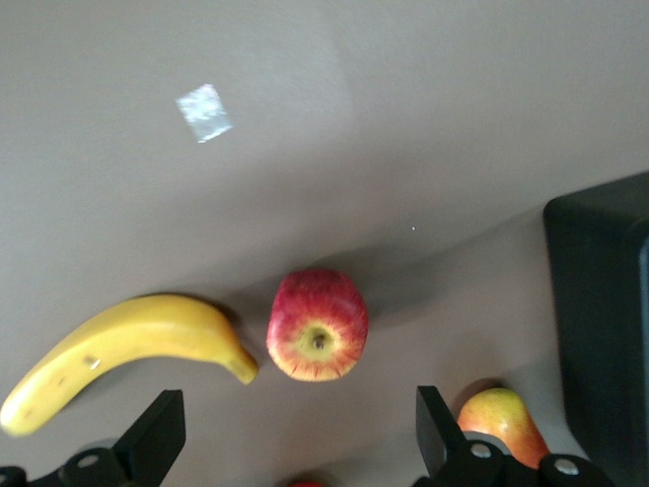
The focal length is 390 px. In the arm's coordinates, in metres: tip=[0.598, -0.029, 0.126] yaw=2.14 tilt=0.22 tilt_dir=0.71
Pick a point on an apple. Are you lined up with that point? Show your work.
Apple: at (318, 325)
Spot straight below the gripper: (306, 316)
Error right in the picture ≈ 0.007 m
Error up in the picture ≈ -0.007 m
Picture right, in the arm's axes = (cos(yaw), sin(yaw)) = (cos(2.14), sin(2.14)) = (-0.539, 0.842)
Picture up, in the arm's axes = (-sin(yaw), cos(yaw)) = (-0.842, -0.539)
Move = error right × picture right + error up × picture up = 0.007 × (-0.539, 0.842) + (-0.007) × (-0.842, -0.539) = (0.002, 0.010) m
New position = tip + move = (0.598, -0.029) + (0.002, 0.010) = (0.600, -0.019) m
Length of the move = √(0.002² + 0.010²) = 0.010 m
Lined up (within 0.02 m)? 0.010 < 0.02, so yes
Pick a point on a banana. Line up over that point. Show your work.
Banana: at (158, 325)
Spot straight below the gripper: (306, 316)
Error right in the picture ≈ -0.099 m
Error up in the picture ≈ -0.016 m
Picture right, in the arm's axes = (cos(yaw), sin(yaw)) = (cos(2.14), sin(2.14)) = (-0.539, 0.842)
Picture up, in the arm's axes = (-sin(yaw), cos(yaw)) = (-0.842, -0.539)
Move = error right × picture right + error up × picture up = -0.099 × (-0.539, 0.842) + (-0.016) × (-0.842, -0.539) = (0.067, -0.075) m
New position = tip + move = (0.598, -0.029) + (0.067, -0.075) = (0.665, -0.104) m
Length of the move = √(0.067² + (-0.075)²) = 0.101 m
Already lined up (within 0.02 m)? 0.101 ≥ 0.02, so no
